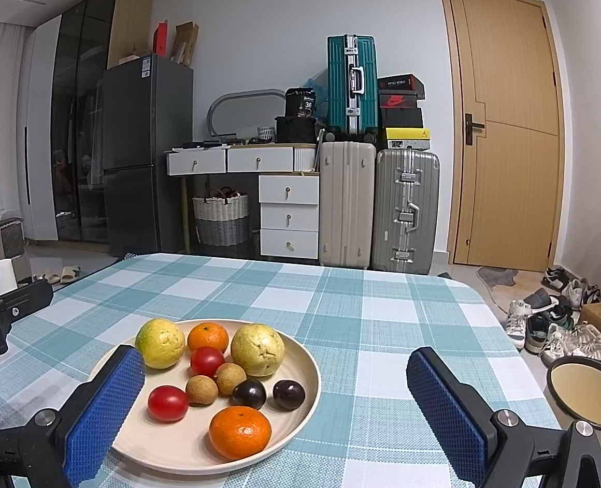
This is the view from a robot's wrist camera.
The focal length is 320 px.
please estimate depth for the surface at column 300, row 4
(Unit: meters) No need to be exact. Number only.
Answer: 1.9
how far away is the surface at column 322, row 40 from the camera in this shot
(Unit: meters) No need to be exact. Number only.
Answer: 1.9
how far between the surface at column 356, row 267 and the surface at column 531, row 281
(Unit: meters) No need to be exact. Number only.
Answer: 1.3
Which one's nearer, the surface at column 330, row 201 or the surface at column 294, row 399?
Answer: surface at column 294, row 399
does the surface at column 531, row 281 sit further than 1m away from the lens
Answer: Yes
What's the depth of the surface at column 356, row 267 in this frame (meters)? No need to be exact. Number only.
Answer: 1.8
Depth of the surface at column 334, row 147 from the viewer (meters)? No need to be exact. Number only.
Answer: 1.6
